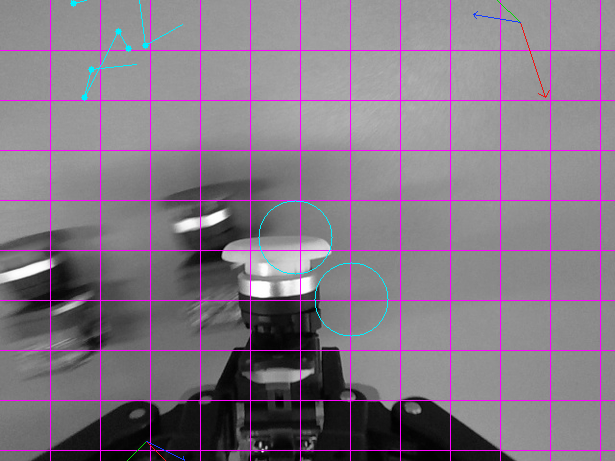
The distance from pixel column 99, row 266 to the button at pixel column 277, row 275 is 16.0 cm.
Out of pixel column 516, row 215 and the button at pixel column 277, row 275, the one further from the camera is pixel column 516, row 215.
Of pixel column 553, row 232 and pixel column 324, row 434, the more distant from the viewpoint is pixel column 553, row 232.
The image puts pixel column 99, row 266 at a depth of 23.4 cm.
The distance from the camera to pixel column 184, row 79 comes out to 20.8 cm.
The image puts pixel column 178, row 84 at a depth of 20.9 cm.
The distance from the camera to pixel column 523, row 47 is 20.5 cm.
